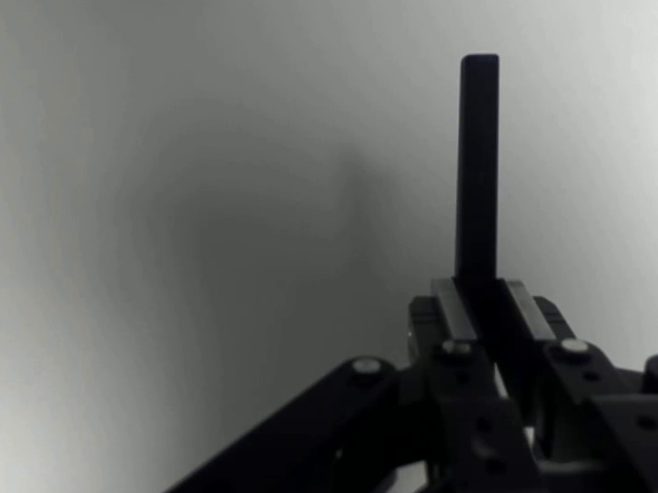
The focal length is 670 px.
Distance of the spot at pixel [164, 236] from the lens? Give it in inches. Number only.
12.6

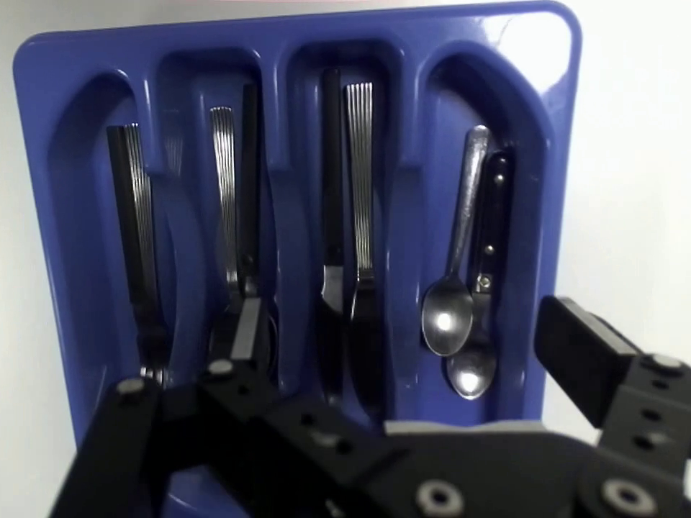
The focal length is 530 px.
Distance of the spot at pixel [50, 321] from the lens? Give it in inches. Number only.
13.9

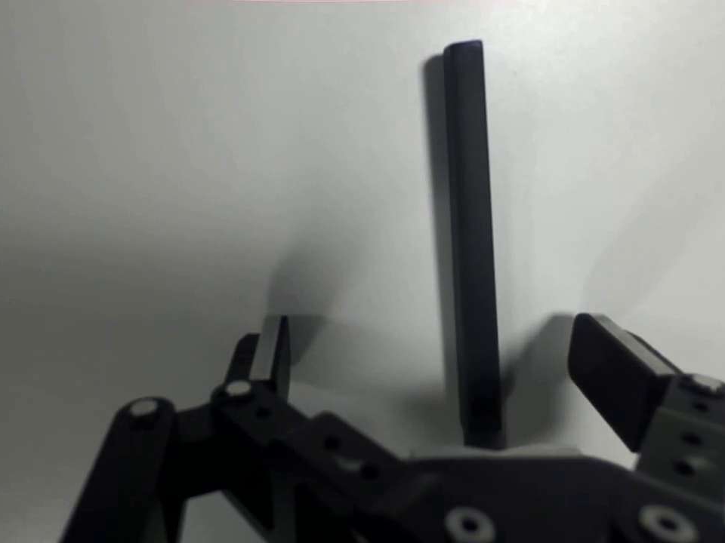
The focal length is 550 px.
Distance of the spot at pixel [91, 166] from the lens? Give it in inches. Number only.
6.0

